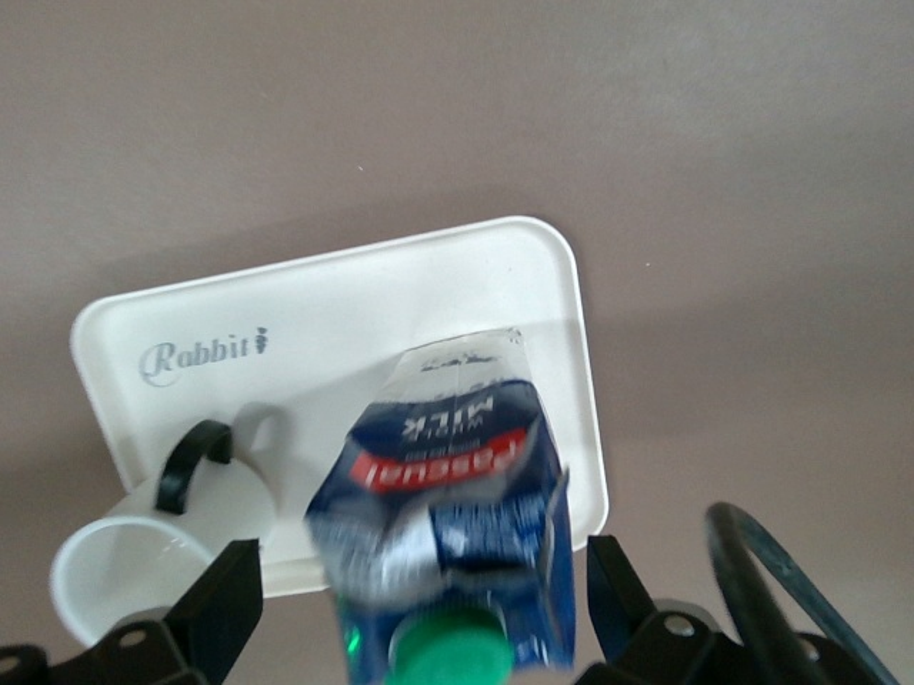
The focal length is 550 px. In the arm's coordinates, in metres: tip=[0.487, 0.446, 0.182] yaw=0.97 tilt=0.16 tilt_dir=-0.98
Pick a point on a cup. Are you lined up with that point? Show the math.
Cup: at (132, 562)
Spot straight below the gripper: (423, 545)
Gap right in the image ≈ -0.173 m
Gap up in the image ≈ -0.091 m
Image right, in the arm's axes = (cos(yaw), sin(yaw)) = (cos(0.97), sin(0.97)) = (0.565, 0.825)
Image up, in the arm's axes = (-sin(yaw), cos(yaw)) = (-0.825, 0.565)
Move = gap right × image right + gap up × image up = -0.173 × (0.565, 0.825) + (-0.091) × (-0.825, 0.565) = (-0.023, -0.194) m
New position = tip + move = (0.487, 0.446) + (-0.023, -0.194) = (0.464, 0.252) m
Distance to move = √((-0.023)² + (-0.194)²) = 0.195 m
Lined up (within 0.02 m)? 0.195 ≥ 0.02, so no
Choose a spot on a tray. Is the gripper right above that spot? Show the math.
Tray: at (277, 350)
Spot straight below the gripper: (423, 545)
Gap right in the image ≈ -0.111 m
Gap up in the image ≈ 0.009 m
Image right, in the arm's axes = (cos(yaw), sin(yaw)) = (cos(0.97), sin(0.97)) = (0.565, 0.825)
Image up, in the arm's axes = (-sin(yaw), cos(yaw)) = (-0.825, 0.565)
Move = gap right × image right + gap up × image up = -0.111 × (0.565, 0.825) + 0.009 × (-0.825, 0.565) = (-0.070, -0.086) m
New position = tip + move = (0.487, 0.446) + (-0.070, -0.086) = (0.417, 0.360) m
Distance to move = √((-0.070)² + (-0.086)²) = 0.111 m
Lined up (within 0.02 m)? 0.111 ≥ 0.02, so no
